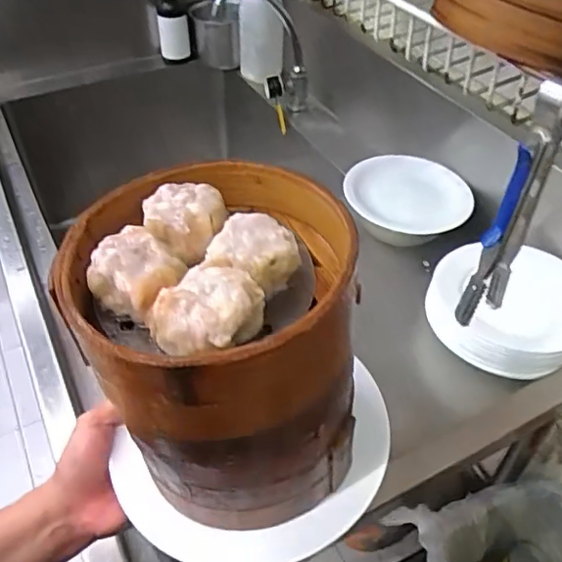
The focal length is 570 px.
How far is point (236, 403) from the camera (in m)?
0.262
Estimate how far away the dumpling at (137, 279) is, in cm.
27.9
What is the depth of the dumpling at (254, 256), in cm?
28.3
